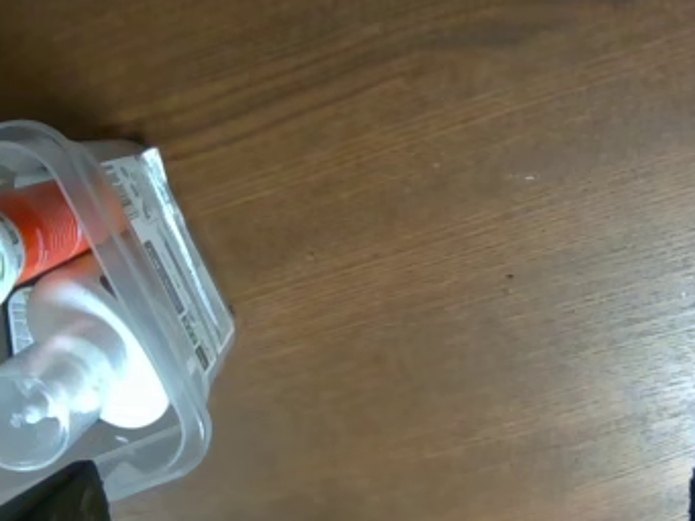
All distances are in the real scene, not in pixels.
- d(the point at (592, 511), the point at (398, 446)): 4.2in
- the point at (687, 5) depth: 10.9in
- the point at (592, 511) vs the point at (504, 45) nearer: the point at (504, 45)
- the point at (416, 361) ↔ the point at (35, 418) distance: 7.2in
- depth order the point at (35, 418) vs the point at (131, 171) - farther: the point at (131, 171)
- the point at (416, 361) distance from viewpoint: 12.8in
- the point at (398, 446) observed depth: 13.3in
